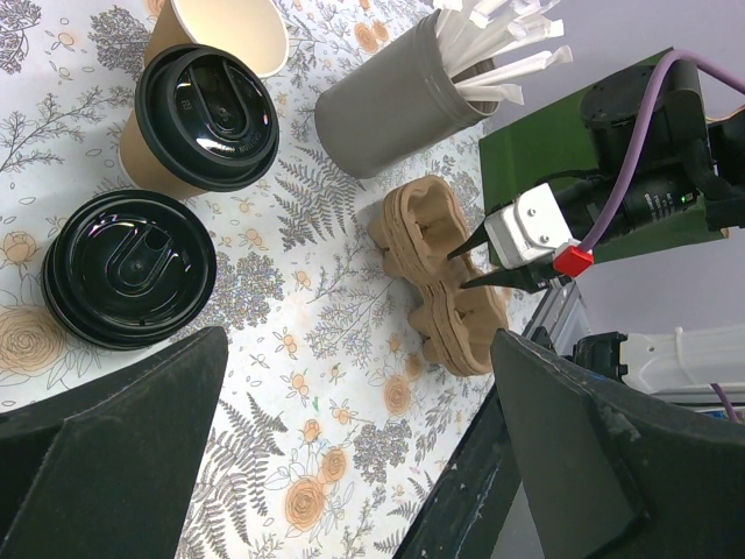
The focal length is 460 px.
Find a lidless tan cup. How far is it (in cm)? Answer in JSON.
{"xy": [245, 28], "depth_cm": 33.1}
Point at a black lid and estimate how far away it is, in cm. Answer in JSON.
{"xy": [205, 111], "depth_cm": 25.9}
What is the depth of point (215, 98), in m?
0.270
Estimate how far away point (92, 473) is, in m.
0.077
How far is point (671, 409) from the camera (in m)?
0.083
